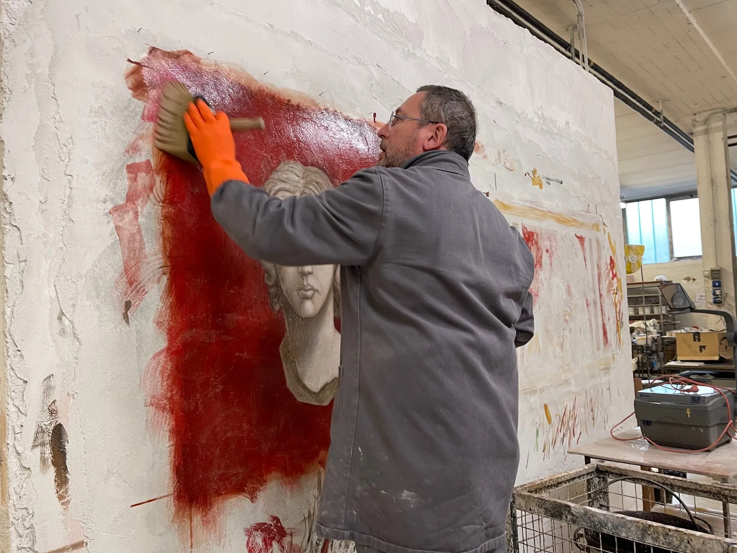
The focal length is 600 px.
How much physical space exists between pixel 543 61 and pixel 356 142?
5.37ft

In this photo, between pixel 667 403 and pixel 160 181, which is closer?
pixel 160 181

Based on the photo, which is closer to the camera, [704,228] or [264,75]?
[264,75]

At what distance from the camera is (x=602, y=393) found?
3.35 meters

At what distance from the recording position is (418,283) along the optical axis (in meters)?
1.33

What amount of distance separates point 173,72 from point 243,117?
0.69 ft

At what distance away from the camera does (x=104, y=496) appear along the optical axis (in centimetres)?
124

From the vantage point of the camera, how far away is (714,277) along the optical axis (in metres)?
7.75

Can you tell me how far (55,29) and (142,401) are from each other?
0.80 m

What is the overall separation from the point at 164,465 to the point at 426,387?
62cm

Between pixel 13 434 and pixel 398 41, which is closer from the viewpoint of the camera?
pixel 13 434

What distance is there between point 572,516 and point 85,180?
167 cm

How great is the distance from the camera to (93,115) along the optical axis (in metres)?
1.28

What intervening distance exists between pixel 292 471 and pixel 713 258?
25.7 feet

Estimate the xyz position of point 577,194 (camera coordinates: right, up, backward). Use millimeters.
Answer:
(1165, 455, -3337)

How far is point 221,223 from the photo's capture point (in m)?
1.27

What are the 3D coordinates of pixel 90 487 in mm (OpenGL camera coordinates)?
(-571, -434, -1215)

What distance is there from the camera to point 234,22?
1576 millimetres

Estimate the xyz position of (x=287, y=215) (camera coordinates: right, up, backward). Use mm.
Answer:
(-166, 124, -1217)

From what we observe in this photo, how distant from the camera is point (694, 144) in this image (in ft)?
26.7

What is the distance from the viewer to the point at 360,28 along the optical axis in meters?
1.97

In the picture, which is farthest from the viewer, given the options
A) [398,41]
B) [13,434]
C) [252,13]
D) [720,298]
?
[720,298]

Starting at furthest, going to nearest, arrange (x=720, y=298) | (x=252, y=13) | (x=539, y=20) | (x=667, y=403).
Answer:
1. (x=720, y=298)
2. (x=539, y=20)
3. (x=667, y=403)
4. (x=252, y=13)
